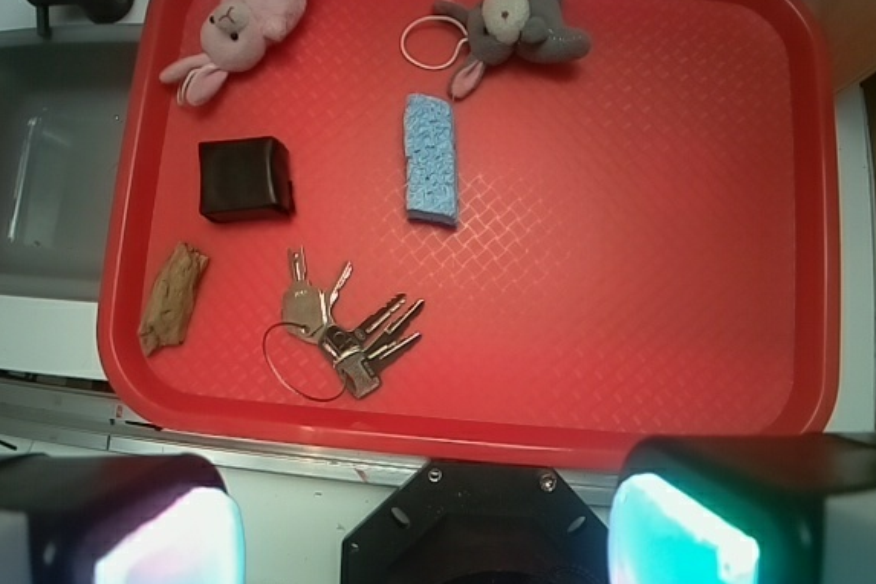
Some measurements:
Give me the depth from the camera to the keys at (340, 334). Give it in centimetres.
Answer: about 30.0 centimetres
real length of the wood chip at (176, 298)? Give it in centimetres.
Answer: about 6.9 centimetres
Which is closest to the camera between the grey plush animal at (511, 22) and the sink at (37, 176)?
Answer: the grey plush animal
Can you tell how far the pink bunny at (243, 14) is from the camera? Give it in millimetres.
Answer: about 287 millimetres
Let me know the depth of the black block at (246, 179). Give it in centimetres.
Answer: about 29.5 centimetres
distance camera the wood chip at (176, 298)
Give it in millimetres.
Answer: about 303 millimetres
